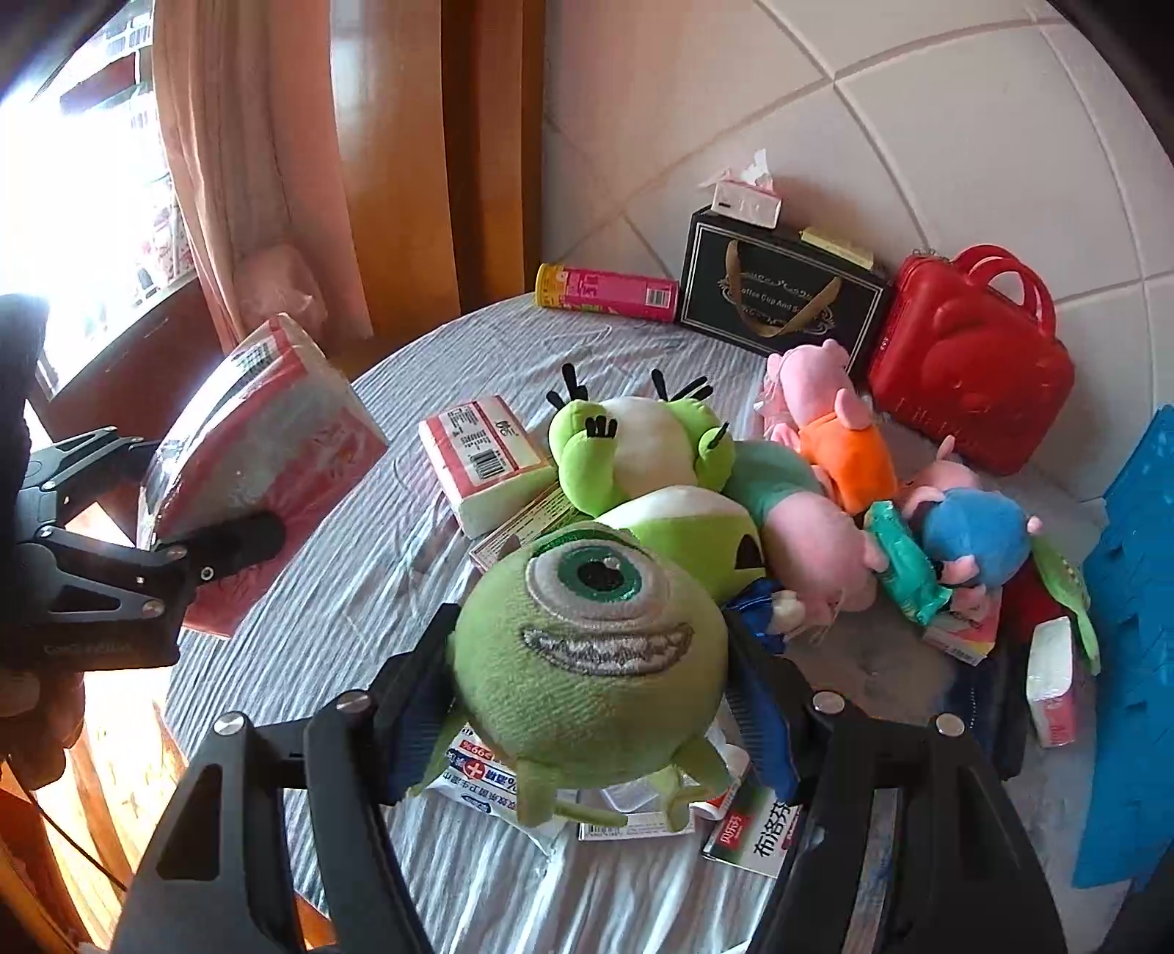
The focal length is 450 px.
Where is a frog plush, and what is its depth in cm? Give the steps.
Location: (617, 448)
Edges: (550, 446), (714, 413)
Size in pixels = √((714 − 550)² + (446 − 413)²) = 167 px
Real size ≈ 13.7 cm
Distance from the camera = focal length × real size ÷ size in pixels = 450 × 13.7 ÷ 167 = 36.9 cm
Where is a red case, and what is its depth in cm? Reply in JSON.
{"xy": [963, 392], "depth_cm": 41.2}
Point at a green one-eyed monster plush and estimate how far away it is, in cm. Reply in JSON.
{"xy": [585, 650], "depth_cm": 8.4}
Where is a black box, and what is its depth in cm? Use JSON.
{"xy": [784, 273], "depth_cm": 49.7}
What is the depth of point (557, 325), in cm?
62.7
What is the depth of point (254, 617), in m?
0.32
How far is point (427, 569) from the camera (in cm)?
36.5
